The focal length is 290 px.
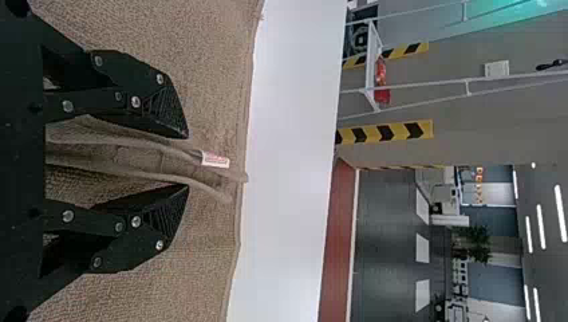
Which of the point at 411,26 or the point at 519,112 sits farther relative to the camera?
the point at 411,26

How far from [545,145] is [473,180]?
11.68 metres

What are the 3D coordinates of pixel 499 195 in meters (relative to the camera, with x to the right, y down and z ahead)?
(8.336, 1.402, 11.409)

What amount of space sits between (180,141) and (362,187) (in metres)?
3.13

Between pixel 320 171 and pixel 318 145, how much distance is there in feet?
0.13

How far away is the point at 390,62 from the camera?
2.16 metres

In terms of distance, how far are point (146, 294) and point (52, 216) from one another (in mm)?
104

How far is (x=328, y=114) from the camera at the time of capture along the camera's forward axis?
475mm

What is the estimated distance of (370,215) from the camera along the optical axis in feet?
11.18

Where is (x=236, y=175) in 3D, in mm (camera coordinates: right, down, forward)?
(-46, 14, 260)

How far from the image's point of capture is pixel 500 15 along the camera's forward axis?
181.0 cm

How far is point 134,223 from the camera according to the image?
0.469 ft

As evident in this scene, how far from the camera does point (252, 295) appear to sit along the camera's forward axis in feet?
0.97

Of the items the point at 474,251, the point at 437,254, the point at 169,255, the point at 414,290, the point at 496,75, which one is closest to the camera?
the point at 169,255

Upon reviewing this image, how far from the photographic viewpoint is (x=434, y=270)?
7.66 m

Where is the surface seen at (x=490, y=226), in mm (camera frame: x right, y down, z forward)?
(8301, 2714, 11812)

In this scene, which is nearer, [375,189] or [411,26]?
[411,26]

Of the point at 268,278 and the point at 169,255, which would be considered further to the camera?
the point at 268,278

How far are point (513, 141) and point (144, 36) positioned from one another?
225.5 cm

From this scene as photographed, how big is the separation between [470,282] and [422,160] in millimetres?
12327

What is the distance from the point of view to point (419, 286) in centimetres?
579.9

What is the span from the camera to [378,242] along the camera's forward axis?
11.913ft

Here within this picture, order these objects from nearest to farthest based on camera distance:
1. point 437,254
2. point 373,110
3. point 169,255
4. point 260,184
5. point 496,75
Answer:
point 169,255
point 260,184
point 496,75
point 373,110
point 437,254
